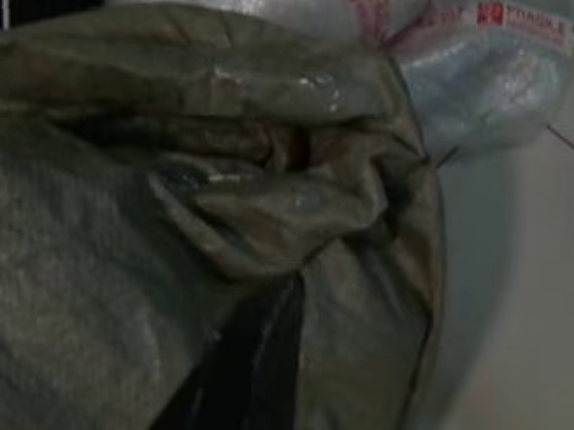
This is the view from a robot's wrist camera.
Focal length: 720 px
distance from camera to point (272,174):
47.2cm
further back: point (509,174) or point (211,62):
point (509,174)
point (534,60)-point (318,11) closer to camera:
point (318,11)
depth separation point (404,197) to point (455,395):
26.1cm
